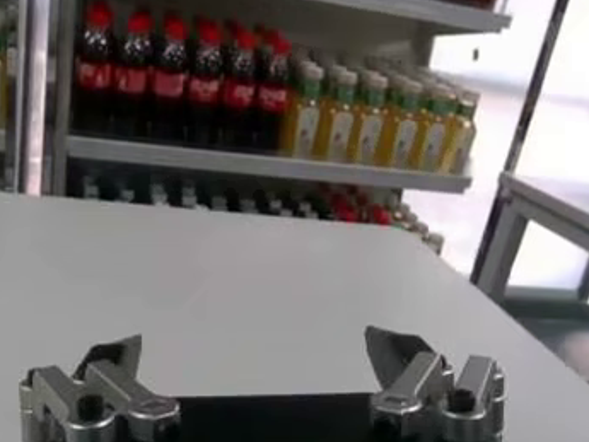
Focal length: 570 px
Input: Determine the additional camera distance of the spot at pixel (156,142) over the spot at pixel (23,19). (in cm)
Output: Around 23.8 cm, I think.
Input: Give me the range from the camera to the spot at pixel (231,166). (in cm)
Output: It's roughly 114.1 cm from the lens.
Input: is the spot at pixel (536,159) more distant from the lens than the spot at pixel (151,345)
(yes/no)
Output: Yes
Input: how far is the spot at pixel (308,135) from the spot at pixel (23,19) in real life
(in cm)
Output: Estimated: 58.2 cm.
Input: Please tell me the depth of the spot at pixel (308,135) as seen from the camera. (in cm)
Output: 119.2 cm, roughly.
